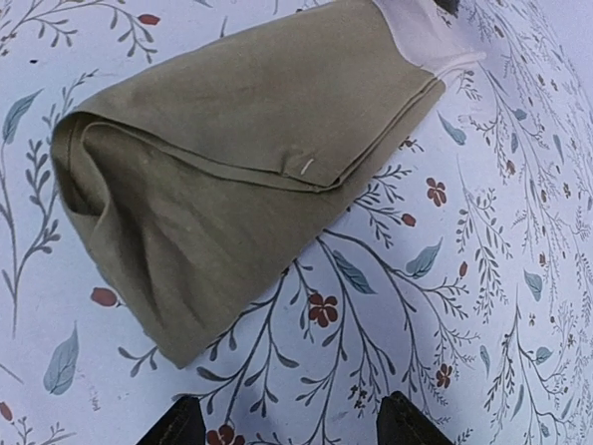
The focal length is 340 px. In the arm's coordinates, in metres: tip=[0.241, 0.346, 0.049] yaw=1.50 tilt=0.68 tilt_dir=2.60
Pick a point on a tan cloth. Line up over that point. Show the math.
Tan cloth: pixel (203, 169)
Spot straight below the gripper: (256, 378)
Error right in the image ~ -0.022 m
Error up in the image ~ 0.085 m
Image right, in the arm's axes = (cos(yaw), sin(yaw)) = (cos(1.50), sin(1.50)) = (0.071, 0.997)
Image up, in the arm's axes = (-sin(yaw), cos(yaw)) = (-0.997, 0.071)
Move = error right * image right + error up * image up = -0.022 * (0.071, 0.997) + 0.085 * (-0.997, 0.071) = (-0.086, -0.016) m
Target = tip + move = (0.241, 0.346) + (-0.086, -0.016) = (0.155, 0.330) m
Length of the move = sqrt((-0.086)**2 + (-0.016)**2) = 0.087 m
Lined up before moving (within 0.02 m)? 0.087 >= 0.02, so no
